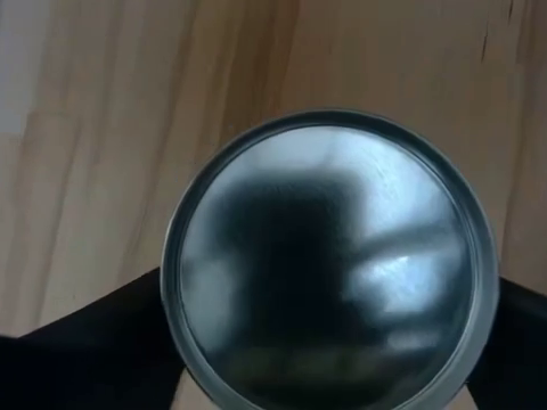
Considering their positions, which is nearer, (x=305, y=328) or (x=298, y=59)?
(x=305, y=328)

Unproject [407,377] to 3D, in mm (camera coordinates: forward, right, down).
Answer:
(72, 27, 35)

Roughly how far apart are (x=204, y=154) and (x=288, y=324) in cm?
11.6

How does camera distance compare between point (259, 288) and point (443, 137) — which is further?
point (443, 137)

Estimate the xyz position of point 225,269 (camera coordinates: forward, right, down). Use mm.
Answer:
(80, -10, 14)

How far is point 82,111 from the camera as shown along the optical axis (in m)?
0.181

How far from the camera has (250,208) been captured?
8.2 cm

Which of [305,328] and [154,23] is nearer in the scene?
[305,328]

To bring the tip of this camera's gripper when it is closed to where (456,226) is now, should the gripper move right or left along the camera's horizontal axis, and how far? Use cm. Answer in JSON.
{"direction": "right", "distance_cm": 2.4}

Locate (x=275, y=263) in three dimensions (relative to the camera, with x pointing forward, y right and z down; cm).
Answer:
(8.0, 0.0, 1.3)

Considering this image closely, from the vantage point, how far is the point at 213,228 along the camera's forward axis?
82mm

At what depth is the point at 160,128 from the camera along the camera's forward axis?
0.585 ft

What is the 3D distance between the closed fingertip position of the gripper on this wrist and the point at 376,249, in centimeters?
3.4

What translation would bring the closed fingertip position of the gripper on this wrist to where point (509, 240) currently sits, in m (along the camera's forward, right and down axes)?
(0.058, 0.096, -0.003)

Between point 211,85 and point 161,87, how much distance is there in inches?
0.95

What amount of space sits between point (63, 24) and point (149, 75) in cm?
5.1

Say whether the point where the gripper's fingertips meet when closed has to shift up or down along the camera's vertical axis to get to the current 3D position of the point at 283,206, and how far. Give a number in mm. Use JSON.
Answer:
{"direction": "up", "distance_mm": 20}

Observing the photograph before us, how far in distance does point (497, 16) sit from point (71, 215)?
22.7 cm

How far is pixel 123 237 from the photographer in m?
0.175

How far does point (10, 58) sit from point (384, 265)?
203 mm

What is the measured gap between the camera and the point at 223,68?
0.179 meters

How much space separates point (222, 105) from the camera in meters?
0.178

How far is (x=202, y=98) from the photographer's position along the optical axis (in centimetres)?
17.9

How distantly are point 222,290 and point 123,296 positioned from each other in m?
0.020

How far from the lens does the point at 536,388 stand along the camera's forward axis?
0.065 metres
